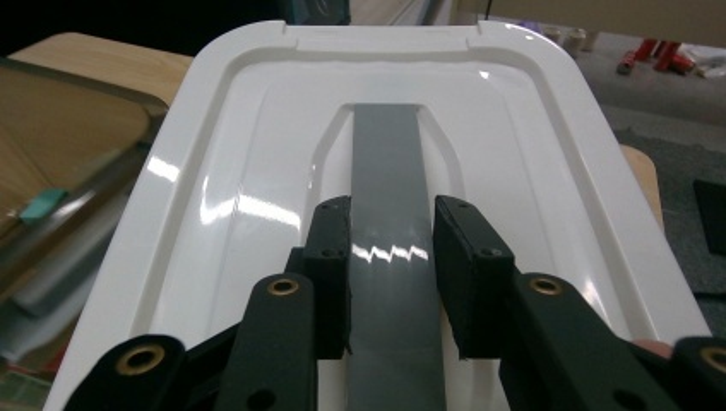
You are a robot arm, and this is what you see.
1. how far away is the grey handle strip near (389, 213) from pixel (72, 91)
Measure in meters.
Best guess: 0.22 m.
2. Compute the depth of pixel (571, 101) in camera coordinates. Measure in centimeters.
Looks like 16 cm.
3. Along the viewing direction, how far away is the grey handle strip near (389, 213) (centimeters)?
The grey handle strip near (389, 213) sits about 11 cm away.
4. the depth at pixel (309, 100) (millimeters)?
Estimated at 174 mm.
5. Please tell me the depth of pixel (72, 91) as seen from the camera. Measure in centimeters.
Around 22 cm.
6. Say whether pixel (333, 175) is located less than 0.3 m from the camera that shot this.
Yep.
